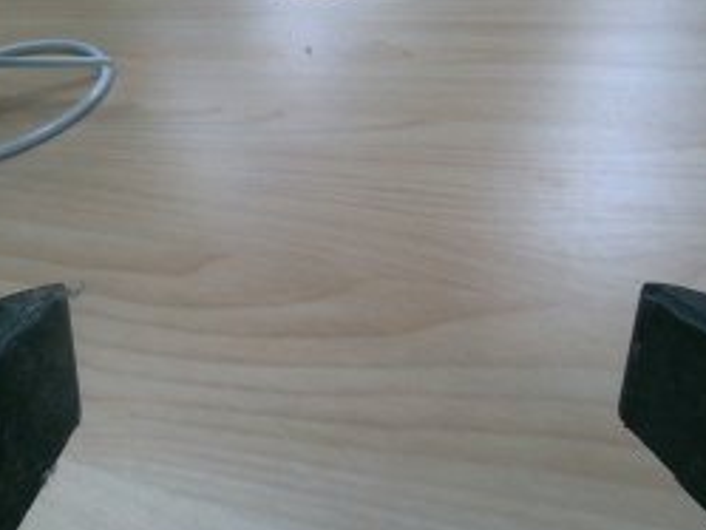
nearer the camera, the surface at <7, 347> or the surface at <542, 1>	the surface at <7, 347>
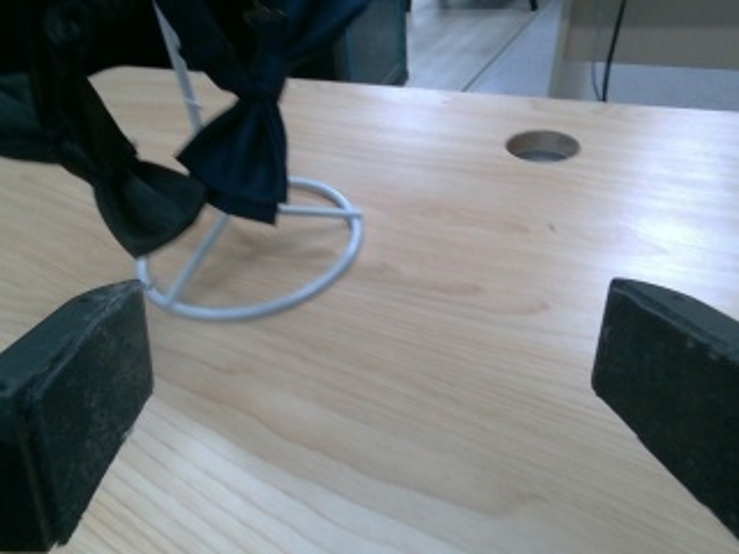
nearer the camera, the surface at <677, 111> or the surface at <488, 476>	the surface at <488, 476>
